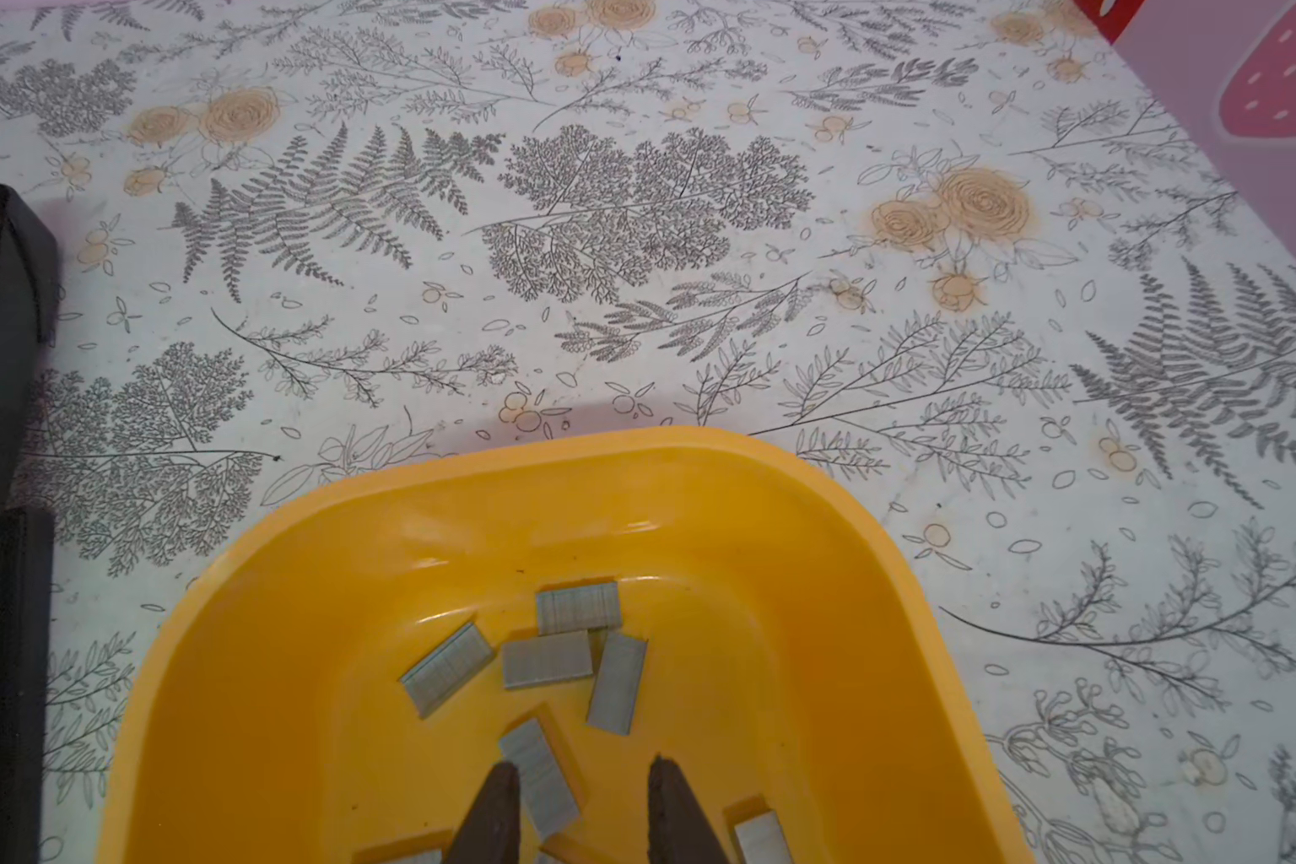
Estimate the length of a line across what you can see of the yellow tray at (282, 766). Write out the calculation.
Physical span ≈ 16.4 cm
Opposite edges: (127, 710), (970, 710)
Apparent span = 970 - 127 = 843 px
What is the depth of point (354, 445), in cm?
21.1
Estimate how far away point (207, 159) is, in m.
0.278
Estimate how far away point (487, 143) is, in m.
0.280
